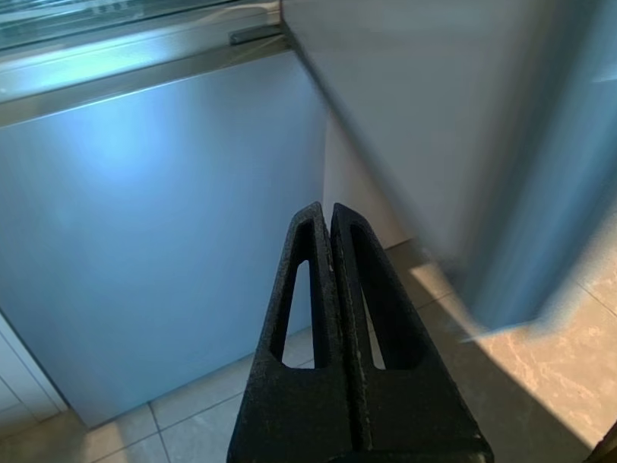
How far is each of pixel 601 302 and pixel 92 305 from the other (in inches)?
52.20

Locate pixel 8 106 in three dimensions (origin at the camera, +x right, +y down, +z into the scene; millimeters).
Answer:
(-409, -171, 657)

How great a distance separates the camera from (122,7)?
0.72 m

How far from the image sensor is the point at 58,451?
3.642 feet

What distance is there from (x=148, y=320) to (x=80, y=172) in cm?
38.5

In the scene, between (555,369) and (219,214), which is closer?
(219,214)

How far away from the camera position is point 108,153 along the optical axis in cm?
72.0

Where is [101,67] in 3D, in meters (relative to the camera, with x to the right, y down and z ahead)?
(-0.300, -0.237, 0.703)

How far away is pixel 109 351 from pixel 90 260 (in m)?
0.26

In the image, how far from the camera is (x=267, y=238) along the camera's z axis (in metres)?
1.02

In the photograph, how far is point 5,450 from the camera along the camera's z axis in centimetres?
110.7

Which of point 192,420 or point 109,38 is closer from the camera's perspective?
point 109,38

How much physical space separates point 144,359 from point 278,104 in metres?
0.63

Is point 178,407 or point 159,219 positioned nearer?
point 159,219

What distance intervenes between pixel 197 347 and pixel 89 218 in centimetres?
47.1

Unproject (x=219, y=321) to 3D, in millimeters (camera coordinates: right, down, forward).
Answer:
(-202, 200, 1114)

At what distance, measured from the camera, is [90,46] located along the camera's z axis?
2.241ft

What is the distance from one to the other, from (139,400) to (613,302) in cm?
129.6

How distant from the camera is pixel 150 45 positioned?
0.72 metres

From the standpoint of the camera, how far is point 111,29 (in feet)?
2.31

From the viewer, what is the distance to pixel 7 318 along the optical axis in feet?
2.67
